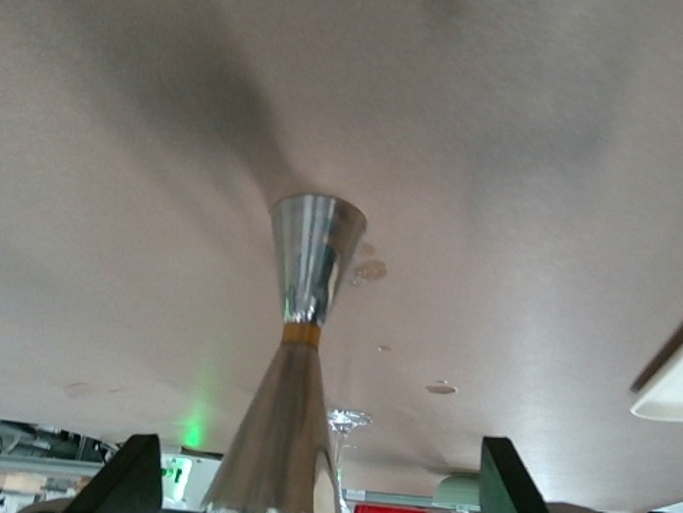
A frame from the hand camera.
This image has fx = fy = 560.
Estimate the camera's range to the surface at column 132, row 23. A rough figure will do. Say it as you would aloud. fifteen centimetres
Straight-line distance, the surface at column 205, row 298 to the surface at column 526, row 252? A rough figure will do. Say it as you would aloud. nineteen centimetres
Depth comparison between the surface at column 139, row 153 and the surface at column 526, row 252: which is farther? the surface at column 526, row 252
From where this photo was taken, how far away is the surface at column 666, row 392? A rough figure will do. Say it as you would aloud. forty centimetres
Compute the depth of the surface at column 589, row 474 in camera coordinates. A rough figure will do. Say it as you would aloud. eighty-nine centimetres
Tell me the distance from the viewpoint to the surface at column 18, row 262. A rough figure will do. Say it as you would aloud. thirty-one centimetres
